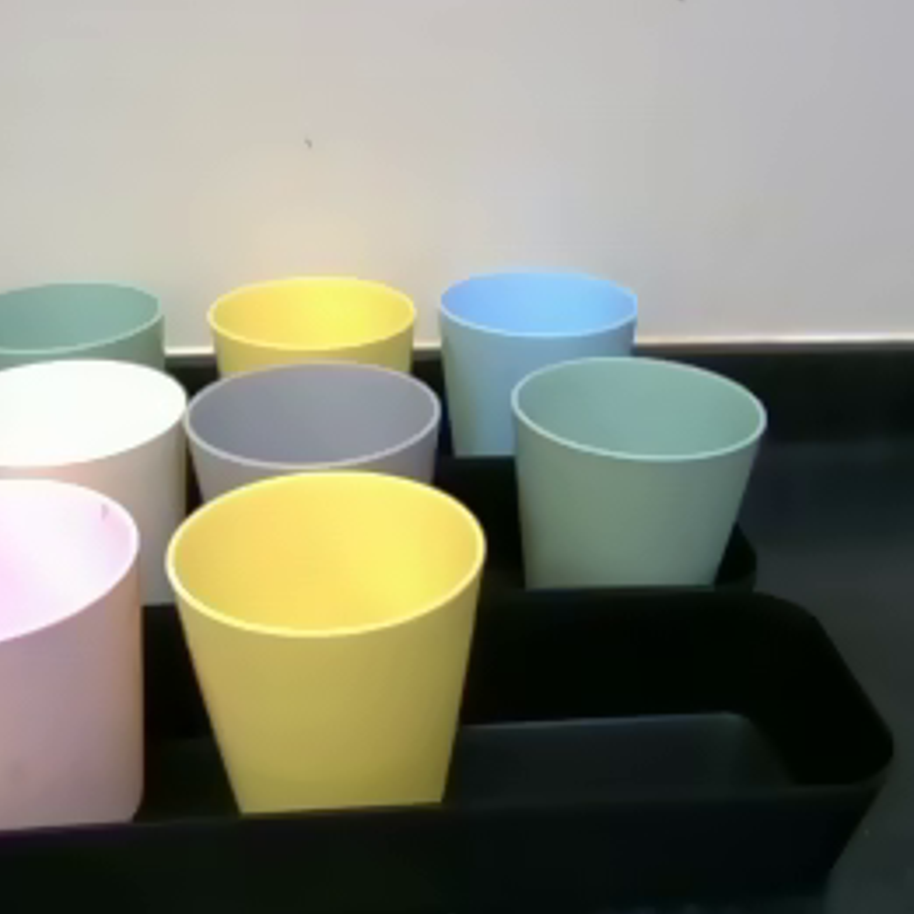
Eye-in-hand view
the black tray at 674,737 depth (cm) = 34.7
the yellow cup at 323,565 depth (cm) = 29.7
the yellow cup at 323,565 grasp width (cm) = 6.1
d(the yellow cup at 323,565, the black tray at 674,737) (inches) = 4.9
